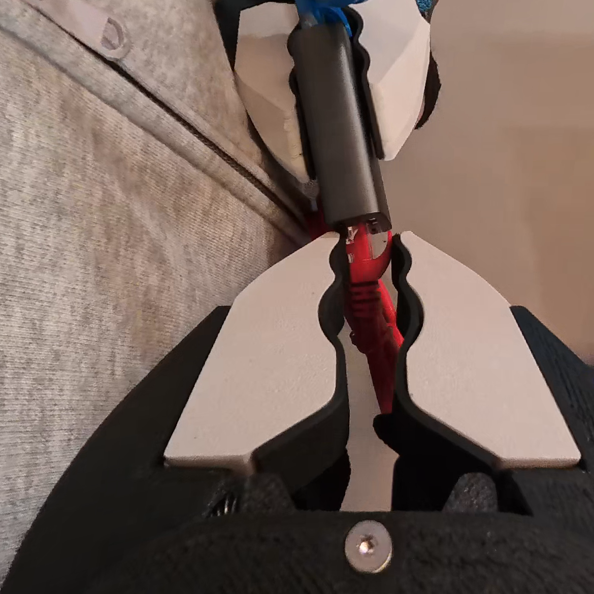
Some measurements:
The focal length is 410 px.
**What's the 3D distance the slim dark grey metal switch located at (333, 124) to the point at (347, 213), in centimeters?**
2.7 cm

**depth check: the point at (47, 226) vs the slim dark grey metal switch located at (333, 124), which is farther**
The slim dark grey metal switch located at (333, 124)

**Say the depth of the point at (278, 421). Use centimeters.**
7.3 cm

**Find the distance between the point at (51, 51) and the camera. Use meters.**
0.092 m

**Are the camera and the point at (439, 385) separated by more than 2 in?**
Yes

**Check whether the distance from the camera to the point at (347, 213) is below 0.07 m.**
No

